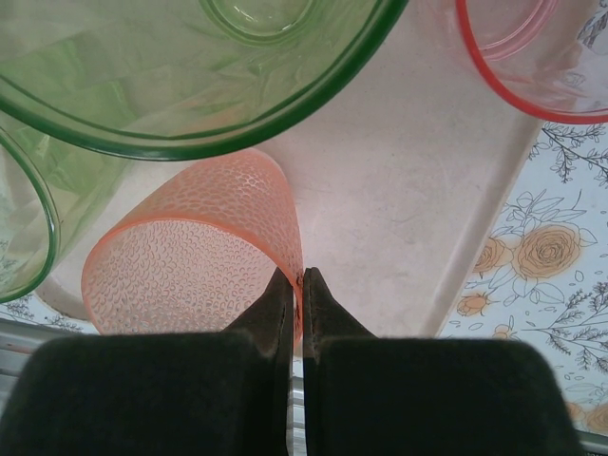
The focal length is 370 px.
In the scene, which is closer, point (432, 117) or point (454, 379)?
point (454, 379)

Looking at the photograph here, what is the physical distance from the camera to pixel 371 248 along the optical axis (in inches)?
8.95

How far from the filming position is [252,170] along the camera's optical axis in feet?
0.53

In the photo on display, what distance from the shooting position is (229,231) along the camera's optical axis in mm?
110

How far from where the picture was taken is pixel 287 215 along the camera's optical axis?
15.8cm

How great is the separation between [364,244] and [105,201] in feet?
0.51

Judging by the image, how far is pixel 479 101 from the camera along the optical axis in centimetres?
18.6

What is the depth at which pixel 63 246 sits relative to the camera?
0.13 meters

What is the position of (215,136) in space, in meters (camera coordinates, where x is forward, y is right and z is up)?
(0.061, -0.015, 0.015)

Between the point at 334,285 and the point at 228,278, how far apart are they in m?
0.09

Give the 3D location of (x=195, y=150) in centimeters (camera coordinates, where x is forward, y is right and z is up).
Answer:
(6.0, -1.8, 1.2)

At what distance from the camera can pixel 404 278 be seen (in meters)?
0.24

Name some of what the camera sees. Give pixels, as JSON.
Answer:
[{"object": "dimpled pink glass", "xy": [191, 257]}]

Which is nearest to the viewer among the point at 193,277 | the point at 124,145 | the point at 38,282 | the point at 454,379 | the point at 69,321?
the point at 454,379

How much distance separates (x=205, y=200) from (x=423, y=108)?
0.410 ft

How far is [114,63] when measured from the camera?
184 millimetres

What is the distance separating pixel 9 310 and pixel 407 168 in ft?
0.95

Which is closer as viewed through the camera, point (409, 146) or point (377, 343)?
point (377, 343)
